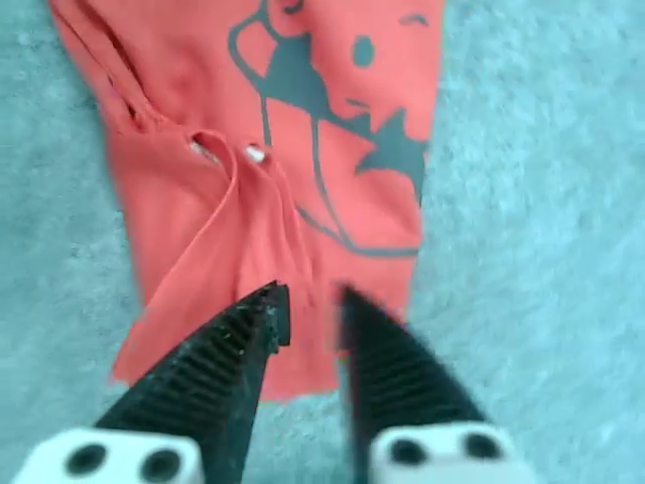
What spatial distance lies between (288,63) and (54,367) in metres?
0.177

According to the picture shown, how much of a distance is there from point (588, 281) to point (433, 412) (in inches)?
7.67

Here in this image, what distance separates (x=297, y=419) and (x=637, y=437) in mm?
225

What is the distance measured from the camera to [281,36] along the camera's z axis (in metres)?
0.169

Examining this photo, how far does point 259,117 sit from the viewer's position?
0.171m

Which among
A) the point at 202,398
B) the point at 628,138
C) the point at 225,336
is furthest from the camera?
the point at 628,138

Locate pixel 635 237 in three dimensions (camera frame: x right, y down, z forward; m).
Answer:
(0.161, 0.001, 0.232)

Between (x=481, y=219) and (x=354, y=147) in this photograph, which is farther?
(x=481, y=219)

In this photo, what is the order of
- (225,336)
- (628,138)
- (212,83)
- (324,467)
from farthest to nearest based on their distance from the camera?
(324,467) → (628,138) → (212,83) → (225,336)

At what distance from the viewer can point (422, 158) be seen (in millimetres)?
192

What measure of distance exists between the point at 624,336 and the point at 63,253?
0.957 ft

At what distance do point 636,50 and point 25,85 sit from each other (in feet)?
0.808

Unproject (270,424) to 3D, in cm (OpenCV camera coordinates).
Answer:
(-2.5, 10.2, 24.9)

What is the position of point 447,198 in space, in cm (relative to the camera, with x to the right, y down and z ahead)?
(6.0, -1.8, 21.0)

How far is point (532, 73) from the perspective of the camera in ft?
0.631

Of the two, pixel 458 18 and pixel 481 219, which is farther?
pixel 481 219

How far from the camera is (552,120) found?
0.202 m

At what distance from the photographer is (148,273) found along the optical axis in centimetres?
19.3

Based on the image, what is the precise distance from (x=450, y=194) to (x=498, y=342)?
9.3 centimetres

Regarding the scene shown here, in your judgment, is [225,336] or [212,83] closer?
[225,336]

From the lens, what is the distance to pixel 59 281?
0.202 m

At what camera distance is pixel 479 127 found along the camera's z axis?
199 millimetres

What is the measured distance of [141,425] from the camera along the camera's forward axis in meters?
0.082
